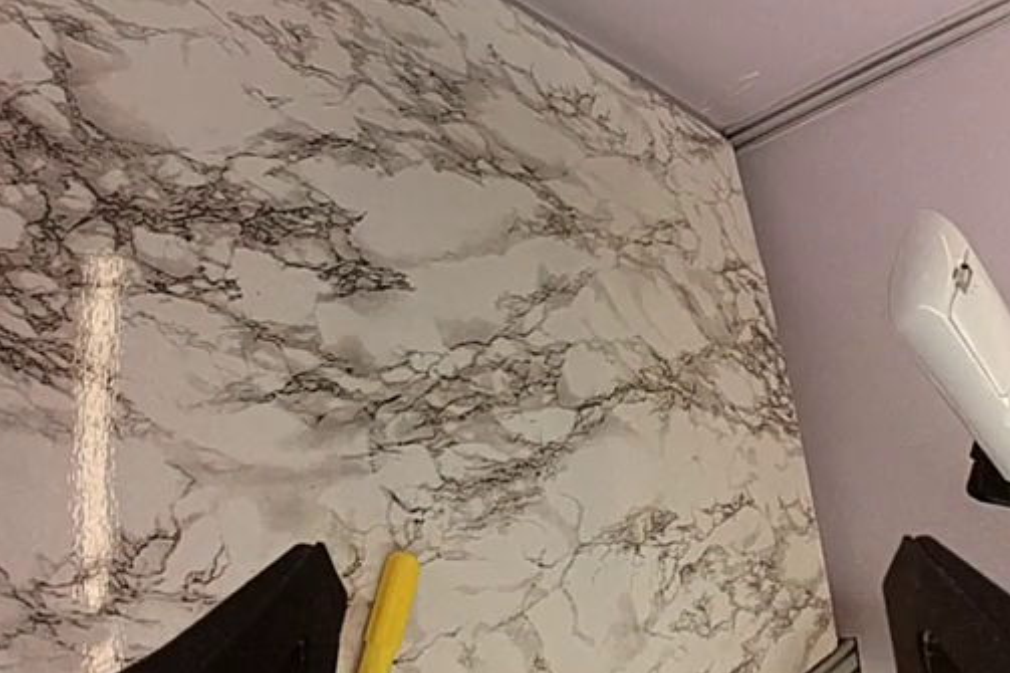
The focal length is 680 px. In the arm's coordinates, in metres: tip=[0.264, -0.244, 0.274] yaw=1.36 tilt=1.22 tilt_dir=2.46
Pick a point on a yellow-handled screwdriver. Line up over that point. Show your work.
Yellow-handled screwdriver: at (396, 595)
Spot straight below the gripper: (156, 561)
Gap right in the image ≈ 0.128 m
Gap up in the image ≈ 0.004 m
Image right, in the arm's axes = (cos(yaw), sin(yaw)) = (cos(1.36), sin(1.36)) = (0.209, 0.978)
Image up, in the arm's axes = (-sin(yaw), cos(yaw)) = (-0.978, 0.209)
Move = gap right · image right + gap up · image up = 0.128 · (0.209, 0.978) + 0.004 · (-0.978, 0.209) = (0.023, 0.126) m
Target = tip + move = (0.264, -0.244) + (0.023, 0.126) = (0.287, -0.118) m
Distance to move = √(0.023² + 0.126²) = 0.128 m
Lined up already (within 0.02 m)? 0.128 ≥ 0.02, so no
